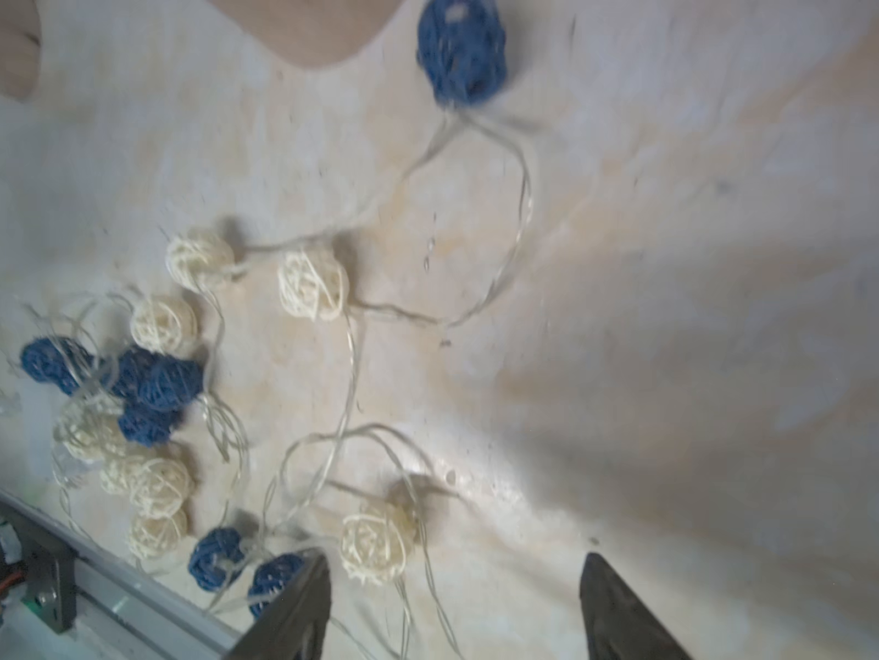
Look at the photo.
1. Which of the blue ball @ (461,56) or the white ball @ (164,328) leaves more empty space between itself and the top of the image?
the white ball
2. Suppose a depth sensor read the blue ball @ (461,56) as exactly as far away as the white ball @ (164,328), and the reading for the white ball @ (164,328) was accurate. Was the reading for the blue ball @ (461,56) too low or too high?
too high
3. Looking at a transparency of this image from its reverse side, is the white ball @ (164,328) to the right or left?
right
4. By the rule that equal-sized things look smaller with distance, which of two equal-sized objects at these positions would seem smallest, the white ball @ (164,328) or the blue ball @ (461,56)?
the white ball
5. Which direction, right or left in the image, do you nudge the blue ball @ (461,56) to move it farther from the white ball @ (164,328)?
right
